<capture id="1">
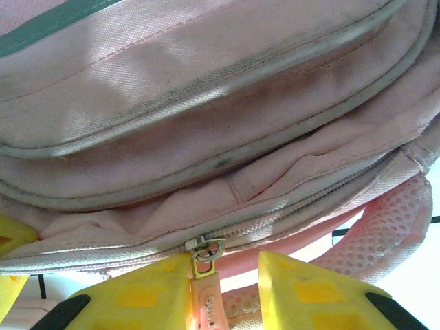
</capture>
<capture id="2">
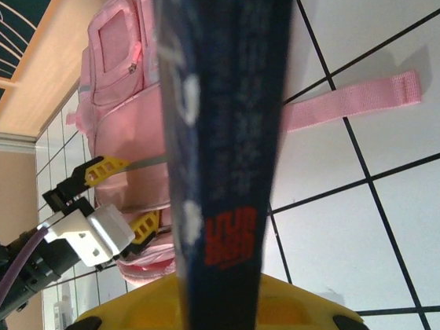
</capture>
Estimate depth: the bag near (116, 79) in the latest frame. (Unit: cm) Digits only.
45.6

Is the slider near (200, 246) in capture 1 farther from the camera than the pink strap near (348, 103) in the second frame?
no

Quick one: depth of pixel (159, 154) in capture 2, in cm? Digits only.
35.8

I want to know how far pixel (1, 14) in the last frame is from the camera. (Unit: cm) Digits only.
51.3

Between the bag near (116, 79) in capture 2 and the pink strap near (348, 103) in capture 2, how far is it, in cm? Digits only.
32.9

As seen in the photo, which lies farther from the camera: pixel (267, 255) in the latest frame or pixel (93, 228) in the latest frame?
pixel (267, 255) in the latest frame

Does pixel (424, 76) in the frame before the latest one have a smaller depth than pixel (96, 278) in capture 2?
yes

